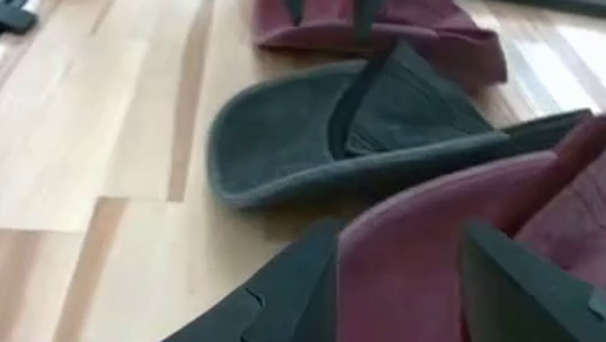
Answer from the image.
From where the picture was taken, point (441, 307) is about 9.5 inches away.
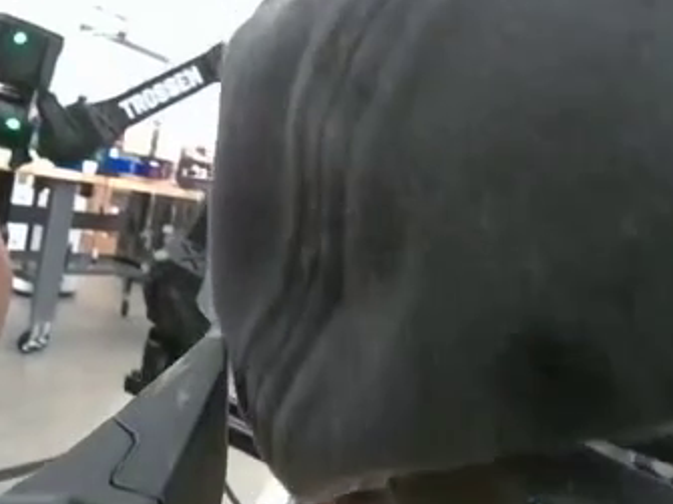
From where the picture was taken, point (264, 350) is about 3.6 inches away.
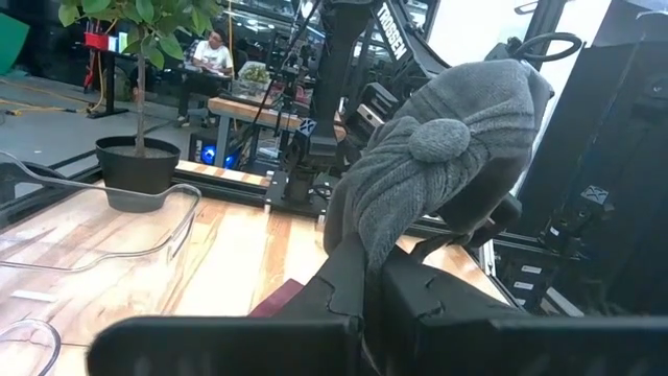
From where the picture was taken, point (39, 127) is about 121.6 inches away.
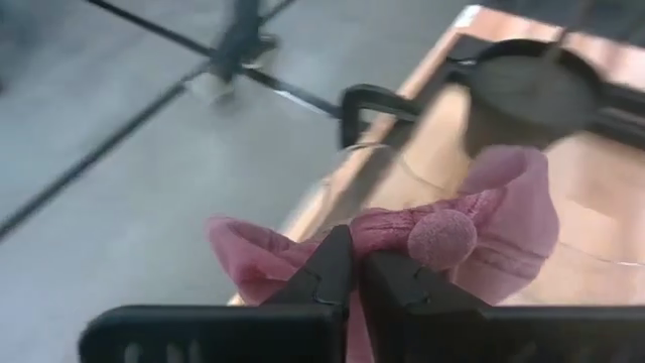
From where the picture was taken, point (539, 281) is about 11.8 inches away.
